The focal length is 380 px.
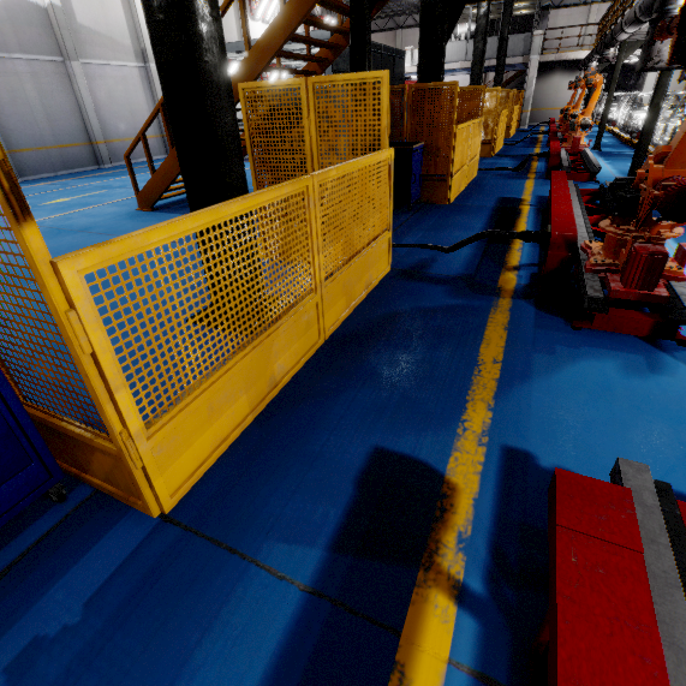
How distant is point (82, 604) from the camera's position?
1.82 m

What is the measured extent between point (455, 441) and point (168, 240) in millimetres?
2096

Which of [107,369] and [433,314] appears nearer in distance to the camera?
[107,369]

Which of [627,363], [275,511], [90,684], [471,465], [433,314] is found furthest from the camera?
[433,314]

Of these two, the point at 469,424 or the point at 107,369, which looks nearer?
the point at 107,369

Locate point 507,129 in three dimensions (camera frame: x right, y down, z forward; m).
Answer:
(8.79, -11.43, 20.24)

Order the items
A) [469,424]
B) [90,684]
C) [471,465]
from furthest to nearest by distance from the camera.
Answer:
[469,424] > [471,465] > [90,684]

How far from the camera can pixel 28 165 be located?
47.9 feet

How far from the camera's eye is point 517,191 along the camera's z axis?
9.04 metres

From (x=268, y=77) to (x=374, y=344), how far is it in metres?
24.9

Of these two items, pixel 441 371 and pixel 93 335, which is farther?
pixel 441 371

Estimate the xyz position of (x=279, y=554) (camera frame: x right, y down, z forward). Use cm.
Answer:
(-32, 107, 199)

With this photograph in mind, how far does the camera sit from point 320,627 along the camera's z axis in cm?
171

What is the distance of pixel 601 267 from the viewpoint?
151 inches

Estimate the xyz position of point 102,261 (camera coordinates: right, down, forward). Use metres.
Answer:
(-0.99, -0.34, 1.56)

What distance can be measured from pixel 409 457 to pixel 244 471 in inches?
41.0

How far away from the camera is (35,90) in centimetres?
1431

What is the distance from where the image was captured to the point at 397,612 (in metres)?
1.75

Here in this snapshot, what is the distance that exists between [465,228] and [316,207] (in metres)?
4.39

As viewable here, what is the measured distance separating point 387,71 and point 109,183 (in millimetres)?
12763

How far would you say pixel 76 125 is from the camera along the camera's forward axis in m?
15.8

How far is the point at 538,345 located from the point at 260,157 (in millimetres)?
4390

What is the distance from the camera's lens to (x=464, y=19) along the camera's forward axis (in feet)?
93.1
